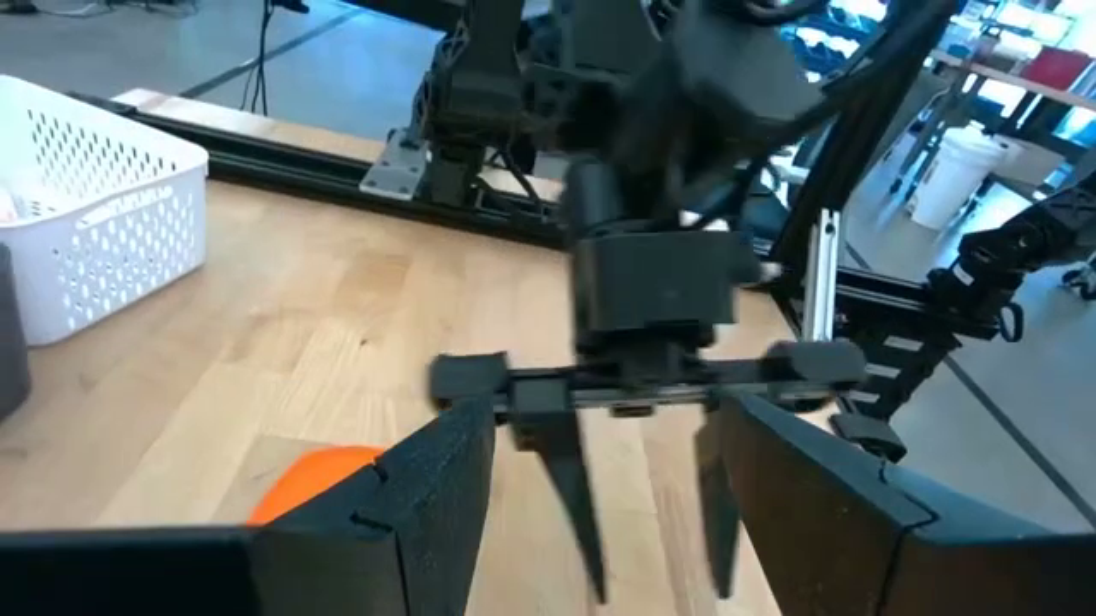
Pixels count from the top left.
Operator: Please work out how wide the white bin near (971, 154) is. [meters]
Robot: 0.31 m
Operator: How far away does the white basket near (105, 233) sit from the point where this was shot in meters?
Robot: 0.32 m
